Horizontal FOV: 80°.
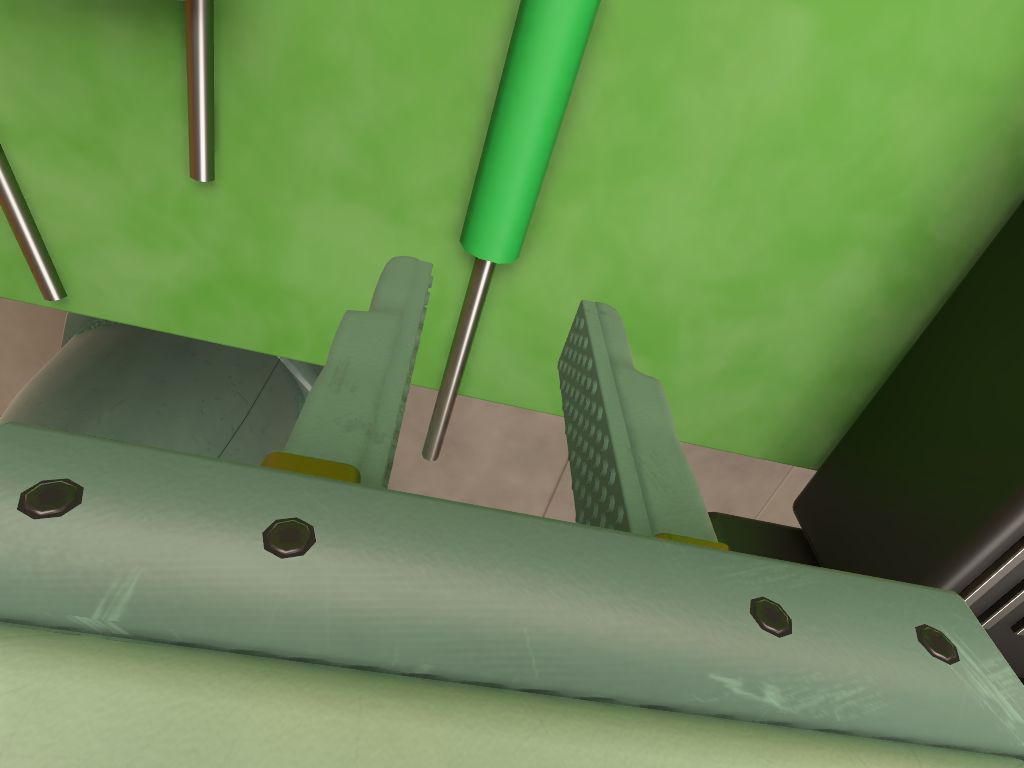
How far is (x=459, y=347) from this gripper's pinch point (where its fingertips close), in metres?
0.154

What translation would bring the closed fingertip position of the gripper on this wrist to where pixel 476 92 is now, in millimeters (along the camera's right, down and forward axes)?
(-11, -98, 90)

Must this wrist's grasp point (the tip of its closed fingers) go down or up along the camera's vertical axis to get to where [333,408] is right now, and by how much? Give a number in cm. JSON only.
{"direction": "down", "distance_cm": 2.1}

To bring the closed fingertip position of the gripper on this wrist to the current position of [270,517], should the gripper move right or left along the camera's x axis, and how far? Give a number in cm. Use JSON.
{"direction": "left", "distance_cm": 2.0}

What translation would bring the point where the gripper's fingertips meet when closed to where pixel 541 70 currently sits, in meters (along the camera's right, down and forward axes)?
(0.014, -0.098, 0.073)

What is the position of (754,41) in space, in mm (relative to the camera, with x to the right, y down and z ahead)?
(92, -130, 232)

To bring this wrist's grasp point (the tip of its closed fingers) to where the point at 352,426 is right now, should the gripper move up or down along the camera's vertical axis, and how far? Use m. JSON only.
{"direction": "down", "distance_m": 0.023}

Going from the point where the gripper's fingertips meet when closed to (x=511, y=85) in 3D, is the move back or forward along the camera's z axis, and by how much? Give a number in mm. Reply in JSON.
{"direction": "forward", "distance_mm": 80}

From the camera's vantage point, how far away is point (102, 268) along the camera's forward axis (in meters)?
0.284

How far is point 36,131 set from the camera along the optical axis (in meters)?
0.249

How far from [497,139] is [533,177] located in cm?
2.1

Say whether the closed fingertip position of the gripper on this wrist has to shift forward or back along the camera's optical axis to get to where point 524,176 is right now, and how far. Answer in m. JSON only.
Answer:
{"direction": "forward", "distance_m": 0.095}

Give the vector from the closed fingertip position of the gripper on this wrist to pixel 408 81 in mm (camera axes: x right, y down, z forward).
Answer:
(-37, -101, 88)

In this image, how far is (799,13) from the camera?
227 mm

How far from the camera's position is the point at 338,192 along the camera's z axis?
0.264m

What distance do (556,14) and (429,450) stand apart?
0.718ft

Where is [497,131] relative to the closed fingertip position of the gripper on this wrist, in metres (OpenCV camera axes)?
(-0.002, -0.082, 0.090)

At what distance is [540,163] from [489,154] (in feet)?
0.068

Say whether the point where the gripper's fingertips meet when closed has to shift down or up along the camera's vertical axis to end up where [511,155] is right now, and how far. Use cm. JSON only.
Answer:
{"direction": "up", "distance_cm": 7.3}

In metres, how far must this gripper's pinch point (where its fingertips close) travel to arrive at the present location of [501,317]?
0.149
